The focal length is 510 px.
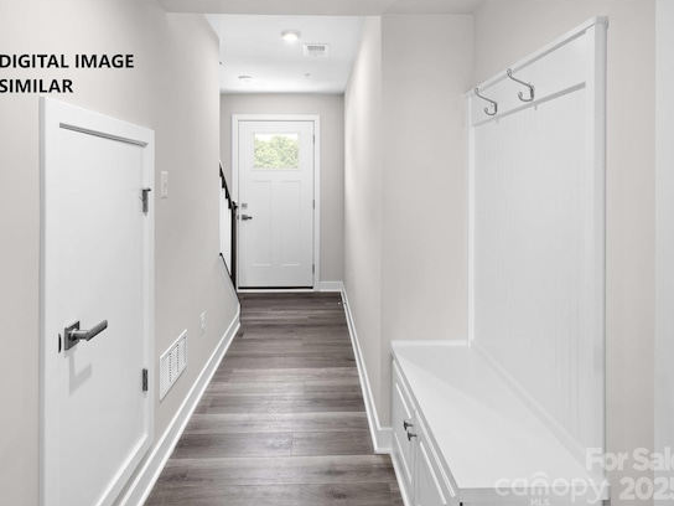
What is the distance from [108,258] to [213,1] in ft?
4.16

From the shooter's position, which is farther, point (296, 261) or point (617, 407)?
point (296, 261)

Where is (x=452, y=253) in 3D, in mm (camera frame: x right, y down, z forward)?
(578, 3, 2597)

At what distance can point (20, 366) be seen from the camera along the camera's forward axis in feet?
4.28

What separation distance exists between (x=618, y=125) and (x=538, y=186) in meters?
0.45

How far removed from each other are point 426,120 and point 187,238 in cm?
147

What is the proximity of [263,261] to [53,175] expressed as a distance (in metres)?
5.33

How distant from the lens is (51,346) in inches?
56.0

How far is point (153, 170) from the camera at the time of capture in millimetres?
2248

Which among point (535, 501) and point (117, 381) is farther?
point (117, 381)

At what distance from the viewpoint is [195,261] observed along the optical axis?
3.14 m

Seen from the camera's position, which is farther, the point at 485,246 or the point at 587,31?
the point at 485,246

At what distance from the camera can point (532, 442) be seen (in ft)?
5.58

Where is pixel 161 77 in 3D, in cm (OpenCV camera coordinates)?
(-84, -84, 243)

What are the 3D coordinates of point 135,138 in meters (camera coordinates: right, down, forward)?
(-0.81, -0.46, 2.04)

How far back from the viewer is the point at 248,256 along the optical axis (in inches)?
264

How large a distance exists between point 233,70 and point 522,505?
4827 mm

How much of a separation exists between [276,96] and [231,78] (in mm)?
1005

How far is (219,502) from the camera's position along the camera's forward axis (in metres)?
2.16

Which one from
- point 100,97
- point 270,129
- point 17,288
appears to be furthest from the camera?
point 270,129

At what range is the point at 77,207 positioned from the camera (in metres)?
1.58

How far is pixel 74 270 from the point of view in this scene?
1.58 meters

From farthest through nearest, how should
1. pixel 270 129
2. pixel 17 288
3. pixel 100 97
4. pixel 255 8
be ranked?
pixel 270 129
pixel 255 8
pixel 100 97
pixel 17 288
